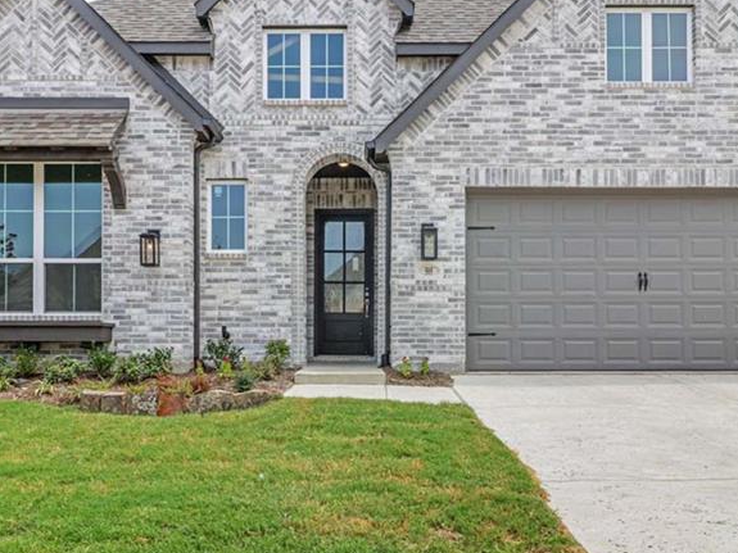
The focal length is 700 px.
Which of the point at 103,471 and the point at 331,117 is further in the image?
the point at 331,117

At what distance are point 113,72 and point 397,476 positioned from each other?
8.44 m

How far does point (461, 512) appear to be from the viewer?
12.5ft

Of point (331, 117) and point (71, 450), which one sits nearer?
point (71, 450)

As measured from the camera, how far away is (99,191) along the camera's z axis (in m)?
10.4

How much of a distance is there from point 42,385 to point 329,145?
5565mm

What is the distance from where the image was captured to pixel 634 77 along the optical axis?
10.7 m

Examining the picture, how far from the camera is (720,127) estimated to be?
1056 centimetres

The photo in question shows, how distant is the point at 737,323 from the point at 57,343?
33.5ft

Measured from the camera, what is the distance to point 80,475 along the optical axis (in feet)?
15.3

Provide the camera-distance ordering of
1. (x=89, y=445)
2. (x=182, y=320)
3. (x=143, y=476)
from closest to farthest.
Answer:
(x=143, y=476), (x=89, y=445), (x=182, y=320)

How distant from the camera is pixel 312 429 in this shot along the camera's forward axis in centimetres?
604

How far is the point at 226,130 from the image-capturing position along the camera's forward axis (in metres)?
11.3

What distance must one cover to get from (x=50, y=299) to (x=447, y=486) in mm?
8019

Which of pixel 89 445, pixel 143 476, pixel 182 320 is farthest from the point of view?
pixel 182 320

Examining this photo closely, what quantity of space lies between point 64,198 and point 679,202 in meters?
9.29

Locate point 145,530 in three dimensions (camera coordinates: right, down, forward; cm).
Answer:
(-114, 130, 354)

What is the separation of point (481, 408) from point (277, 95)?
6.55 metres

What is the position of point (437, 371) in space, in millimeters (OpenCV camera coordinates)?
(1006, 1410, 10322)

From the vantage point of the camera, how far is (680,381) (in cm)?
951

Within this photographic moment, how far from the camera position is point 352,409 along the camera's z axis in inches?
273

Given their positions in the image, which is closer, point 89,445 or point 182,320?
point 89,445

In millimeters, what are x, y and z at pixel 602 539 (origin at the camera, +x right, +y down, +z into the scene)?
(1219, 1374, 3631)
